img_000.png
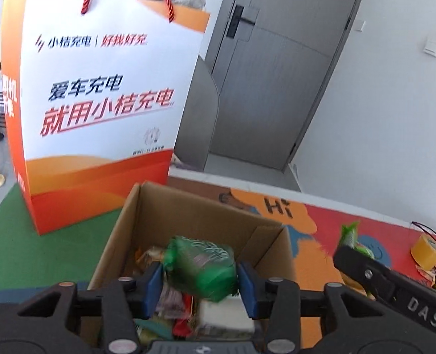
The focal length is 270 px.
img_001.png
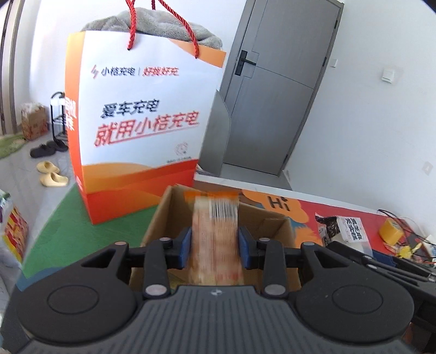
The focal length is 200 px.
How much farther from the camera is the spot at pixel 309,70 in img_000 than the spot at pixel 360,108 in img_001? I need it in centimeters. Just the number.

69.2

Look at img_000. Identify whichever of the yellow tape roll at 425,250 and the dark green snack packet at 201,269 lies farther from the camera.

yellow tape roll

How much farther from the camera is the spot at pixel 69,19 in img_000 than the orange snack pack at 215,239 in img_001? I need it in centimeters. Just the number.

3.5

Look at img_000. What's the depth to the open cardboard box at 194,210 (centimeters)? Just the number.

25.8

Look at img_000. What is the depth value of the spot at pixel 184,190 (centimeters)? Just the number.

43.0

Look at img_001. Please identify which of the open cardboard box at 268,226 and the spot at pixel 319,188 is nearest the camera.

open cardboard box at 268,226

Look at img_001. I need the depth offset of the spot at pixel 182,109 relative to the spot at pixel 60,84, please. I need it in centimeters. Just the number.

-119.2

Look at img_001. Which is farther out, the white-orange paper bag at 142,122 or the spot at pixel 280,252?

white-orange paper bag at 142,122

